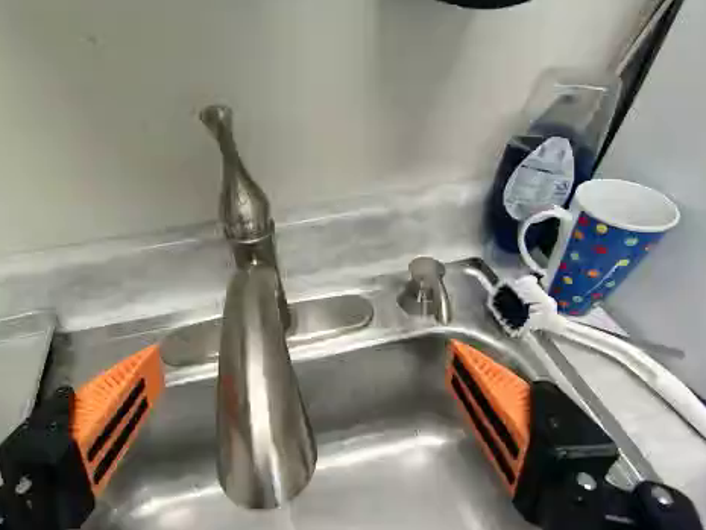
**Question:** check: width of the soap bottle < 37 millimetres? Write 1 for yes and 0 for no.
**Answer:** 0

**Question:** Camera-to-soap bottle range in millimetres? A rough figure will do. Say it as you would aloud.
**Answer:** Three hundred eighty-five millimetres

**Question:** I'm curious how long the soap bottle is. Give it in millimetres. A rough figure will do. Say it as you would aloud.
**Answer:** Two hundred eight millimetres

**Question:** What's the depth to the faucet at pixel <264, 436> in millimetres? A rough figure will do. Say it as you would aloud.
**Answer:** One hundred seventy-three millimetres

